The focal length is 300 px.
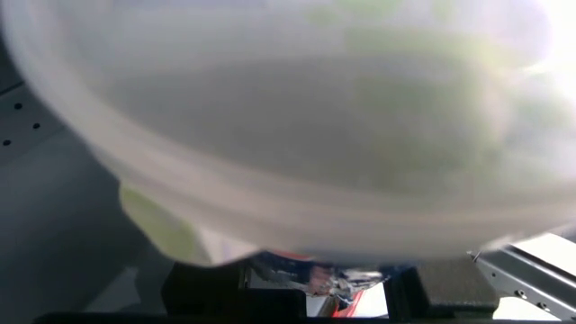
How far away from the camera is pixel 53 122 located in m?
0.259

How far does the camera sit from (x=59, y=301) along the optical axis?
18.8 centimetres

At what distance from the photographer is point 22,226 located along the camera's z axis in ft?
0.688

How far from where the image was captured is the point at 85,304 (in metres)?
0.189

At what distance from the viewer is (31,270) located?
19.5cm

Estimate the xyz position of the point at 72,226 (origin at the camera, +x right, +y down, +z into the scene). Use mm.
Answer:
(-160, 44, 215)

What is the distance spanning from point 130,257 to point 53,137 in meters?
0.138

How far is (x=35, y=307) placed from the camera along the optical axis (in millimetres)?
184

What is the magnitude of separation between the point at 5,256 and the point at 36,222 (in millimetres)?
26

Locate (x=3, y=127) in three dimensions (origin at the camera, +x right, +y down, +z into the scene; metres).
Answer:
(-0.225, -0.032, 0.229)

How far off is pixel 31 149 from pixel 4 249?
87mm

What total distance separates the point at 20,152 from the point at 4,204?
4.9 cm

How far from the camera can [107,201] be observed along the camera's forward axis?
23.0cm

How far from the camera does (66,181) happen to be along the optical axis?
23.4 cm

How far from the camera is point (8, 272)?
0.193m

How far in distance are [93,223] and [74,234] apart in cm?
1.3

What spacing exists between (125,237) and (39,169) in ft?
0.318

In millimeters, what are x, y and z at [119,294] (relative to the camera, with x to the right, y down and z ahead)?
(-114, 86, 196)
